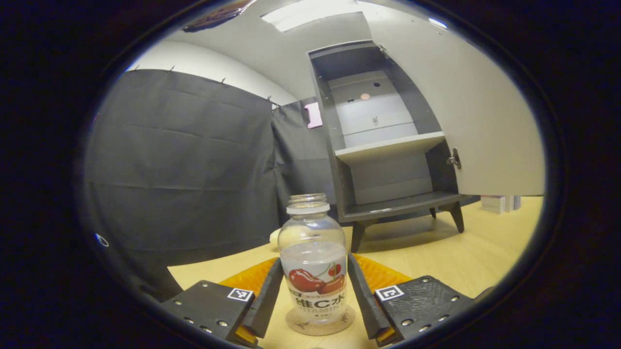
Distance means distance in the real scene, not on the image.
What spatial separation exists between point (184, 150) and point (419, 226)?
1.324 m

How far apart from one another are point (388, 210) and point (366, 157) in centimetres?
22.3

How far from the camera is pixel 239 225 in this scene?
93.1 cm

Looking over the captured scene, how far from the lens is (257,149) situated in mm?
1270

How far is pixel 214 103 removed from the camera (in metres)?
0.977

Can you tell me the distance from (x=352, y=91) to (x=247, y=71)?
2241 mm

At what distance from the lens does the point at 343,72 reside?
66.5 cm

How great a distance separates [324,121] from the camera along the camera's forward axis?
0.459 m

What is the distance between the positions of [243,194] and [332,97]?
35.72 inches

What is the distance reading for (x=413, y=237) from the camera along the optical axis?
1.290 ft

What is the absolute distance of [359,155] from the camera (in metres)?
0.454

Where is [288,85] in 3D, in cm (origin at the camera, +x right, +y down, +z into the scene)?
(-40.8, -206.8, 256.5)

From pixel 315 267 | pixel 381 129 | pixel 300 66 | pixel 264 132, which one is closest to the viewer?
pixel 315 267

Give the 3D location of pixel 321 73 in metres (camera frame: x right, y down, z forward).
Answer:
(0.062, -0.607, 0.639)

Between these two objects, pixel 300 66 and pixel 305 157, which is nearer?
pixel 305 157

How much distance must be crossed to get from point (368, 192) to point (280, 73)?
2837mm

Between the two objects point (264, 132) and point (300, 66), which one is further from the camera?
point (300, 66)

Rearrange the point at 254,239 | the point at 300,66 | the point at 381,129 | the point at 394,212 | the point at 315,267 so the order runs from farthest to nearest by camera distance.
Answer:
the point at 300,66 > the point at 254,239 > the point at 381,129 > the point at 394,212 > the point at 315,267

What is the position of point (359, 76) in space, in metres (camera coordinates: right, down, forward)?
(0.272, -0.624, 0.649)

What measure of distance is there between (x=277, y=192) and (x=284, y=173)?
183mm

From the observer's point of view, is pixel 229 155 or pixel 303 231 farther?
pixel 229 155

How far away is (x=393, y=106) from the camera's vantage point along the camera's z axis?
57.3 centimetres

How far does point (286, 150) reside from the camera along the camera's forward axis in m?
1.294
